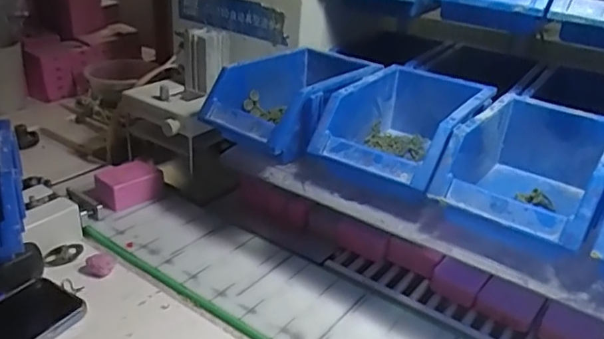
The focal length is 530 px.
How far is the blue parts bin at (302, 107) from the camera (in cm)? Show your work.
Endpoints: (199, 118), (382, 66)
Physical size ≈ 21.0 cm
Apparent size = √((382 - 199)² + (118 - 66)²) = 190 px
Depth = focal length × physical size / apparent size = 530 × 21.0 / 190 = 58.6 cm
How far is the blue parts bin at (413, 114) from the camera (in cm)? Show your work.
Endpoints: (307, 151), (495, 90)
Physical size ≈ 20.5 cm
Apparent size = √((495 - 307)² + (151 - 90)²) = 198 px
Depth = focal length × physical size / apparent size = 530 × 20.5 / 198 = 54.9 cm
